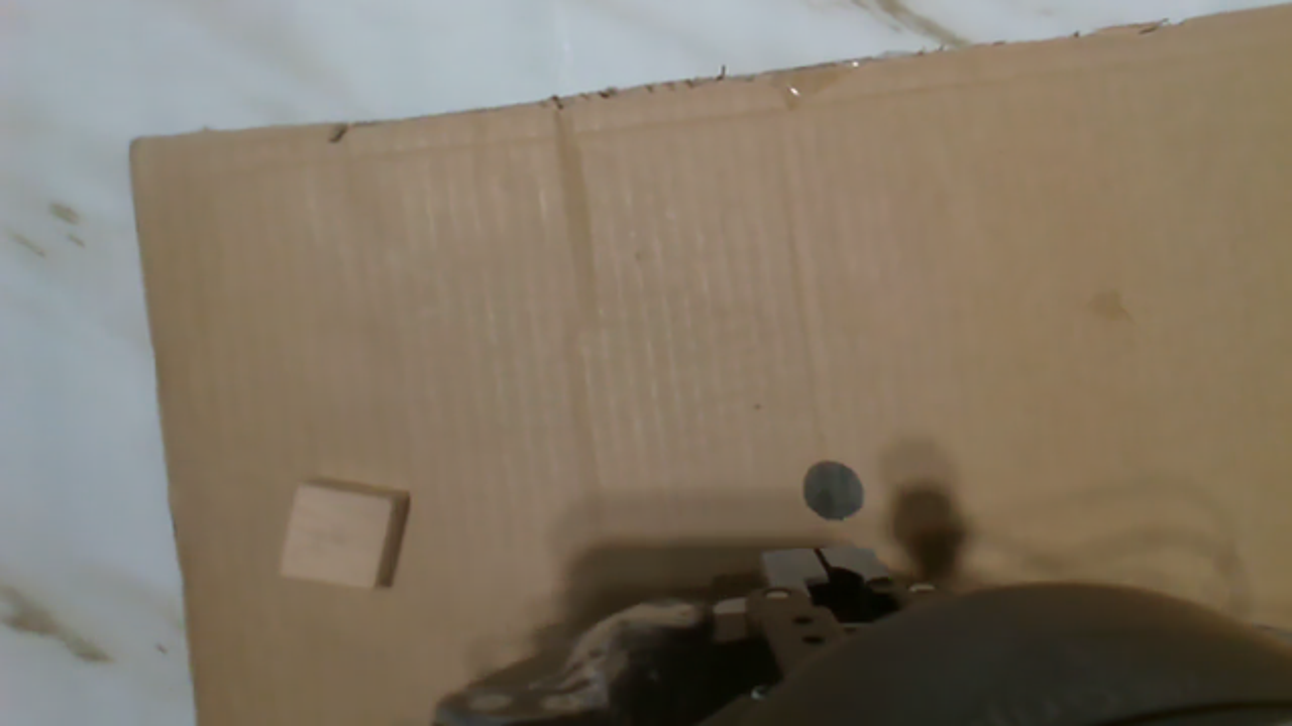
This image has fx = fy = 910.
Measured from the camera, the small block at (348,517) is 32.1 centimeters away.
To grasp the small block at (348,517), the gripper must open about 3.9 centimeters.
